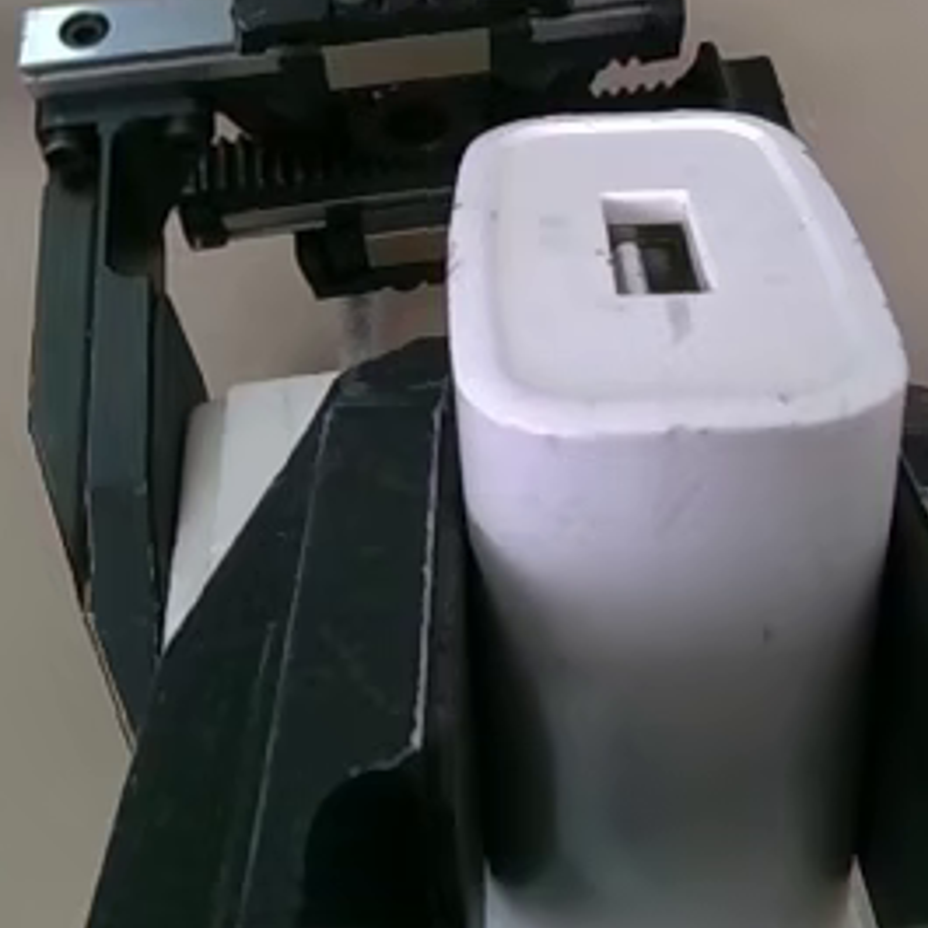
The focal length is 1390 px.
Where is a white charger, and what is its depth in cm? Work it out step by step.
Location: (667, 316)
Edges: (485, 584), (877, 584)
Apparent size = 877 - 485 = 392 px
Actual size ≈ 2.0 cm
Distance from the camera = focal length · actual size / apparent size = 1390 · 2.0 / 392 = 7.1 cm
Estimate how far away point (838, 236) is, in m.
0.080
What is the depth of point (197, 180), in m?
0.164
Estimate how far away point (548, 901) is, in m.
0.078
